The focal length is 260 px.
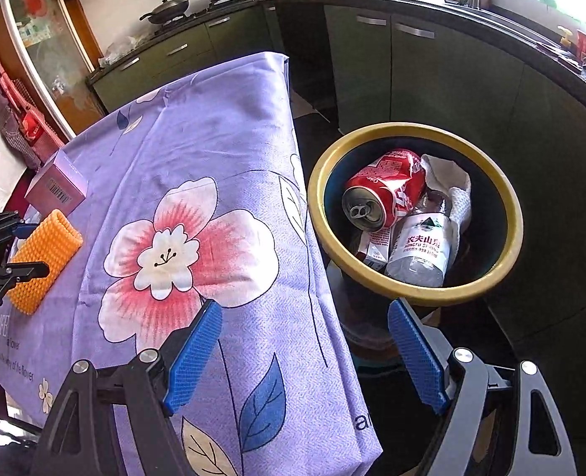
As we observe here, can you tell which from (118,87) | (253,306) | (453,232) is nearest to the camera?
(253,306)

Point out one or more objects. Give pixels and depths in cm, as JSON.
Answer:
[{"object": "yellow-rimmed bin", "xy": [510, 196], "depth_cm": 20.5}]

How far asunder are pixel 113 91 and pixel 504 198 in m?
2.063

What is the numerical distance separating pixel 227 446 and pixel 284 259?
0.133 m

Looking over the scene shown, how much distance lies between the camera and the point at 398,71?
595mm

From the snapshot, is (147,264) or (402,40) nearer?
(147,264)

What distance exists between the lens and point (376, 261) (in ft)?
0.898

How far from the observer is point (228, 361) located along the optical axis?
0.454 feet

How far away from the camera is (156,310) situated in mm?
165

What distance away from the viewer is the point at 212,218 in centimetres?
20.1

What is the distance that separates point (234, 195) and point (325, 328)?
12.8 cm

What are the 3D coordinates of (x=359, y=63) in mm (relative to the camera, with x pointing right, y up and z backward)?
(234, 632, -755)

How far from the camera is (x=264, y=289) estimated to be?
16.4 cm

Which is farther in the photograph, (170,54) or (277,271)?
(170,54)

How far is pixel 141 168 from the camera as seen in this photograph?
27.4 centimetres

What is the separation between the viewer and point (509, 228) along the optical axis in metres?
0.196

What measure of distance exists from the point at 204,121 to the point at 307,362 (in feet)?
0.986

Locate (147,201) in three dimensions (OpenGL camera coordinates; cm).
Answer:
(-15.1, 3.8, -23.5)
